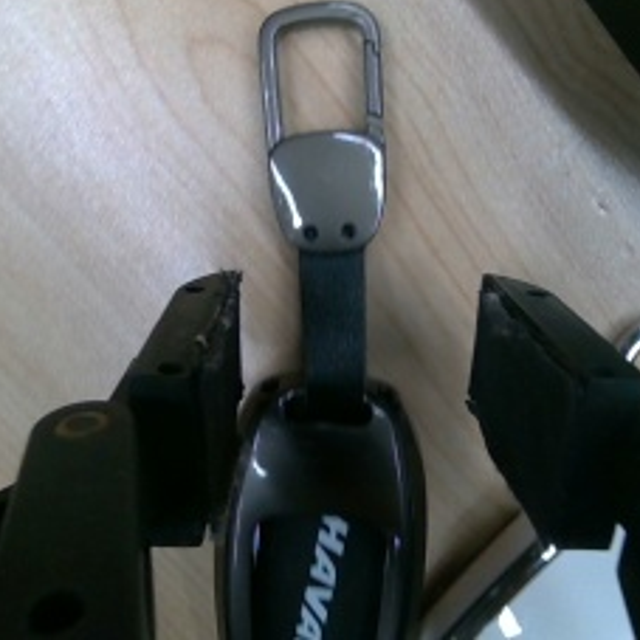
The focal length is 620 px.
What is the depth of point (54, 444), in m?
0.066
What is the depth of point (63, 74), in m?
0.114
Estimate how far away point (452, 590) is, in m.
0.134
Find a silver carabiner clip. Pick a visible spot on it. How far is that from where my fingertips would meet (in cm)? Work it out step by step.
Where the fingertips would meet: pixel (357, 337), depth ≈ 11.2 cm
Silver carabiner clip: pixel (325, 164), depth ≈ 9.2 cm
Ahead = object depth - fingertip depth = 9.2 - 11.2 = -2.0 cm
Right of the fingertips ≈ -0.6 cm
Down from the fingertips ≈ -2.7 cm
Straight-line distance = √(ahead² + right² + down²) = √((-2.0)² + (-0.6)² + (-2.7)²) = 3.4 cm
